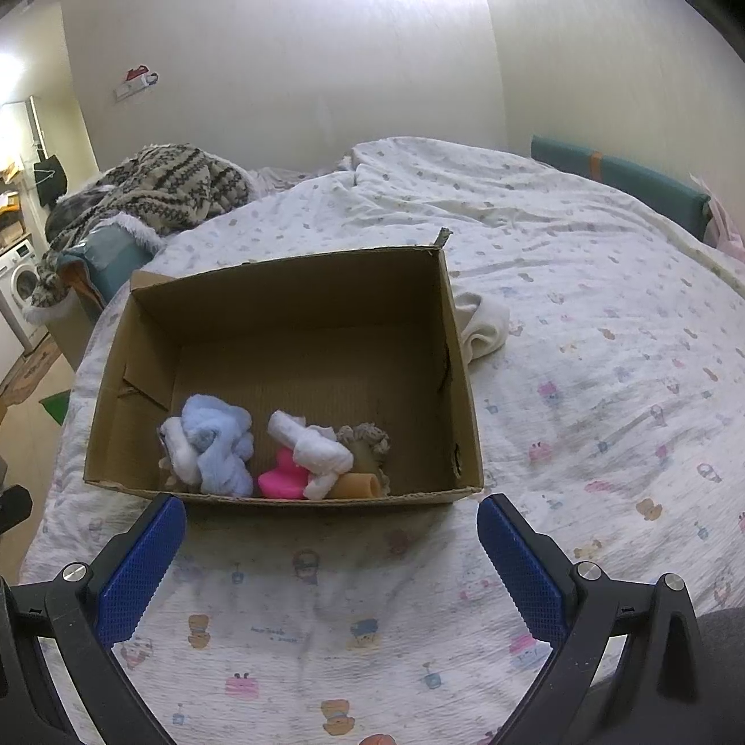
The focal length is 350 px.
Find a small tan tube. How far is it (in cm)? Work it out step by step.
Pixel: (357, 487)
Edge pixels: (334, 485), (380, 485)
Size in the image = 380 - 334 = 46 px
Real size ≈ 3.4 cm
Distance from the camera = focal length * real size / size in the image = 350 * 3.4 / 46 = 25.9 cm
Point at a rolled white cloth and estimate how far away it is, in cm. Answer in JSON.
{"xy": [314, 447], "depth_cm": 24.6}
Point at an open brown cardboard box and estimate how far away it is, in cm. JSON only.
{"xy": [463, 402], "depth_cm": 21.3}
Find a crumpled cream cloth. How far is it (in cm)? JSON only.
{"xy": [483, 330], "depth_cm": 33.1}
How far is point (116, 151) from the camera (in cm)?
119.7
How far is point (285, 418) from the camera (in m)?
0.26
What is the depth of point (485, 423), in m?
0.31
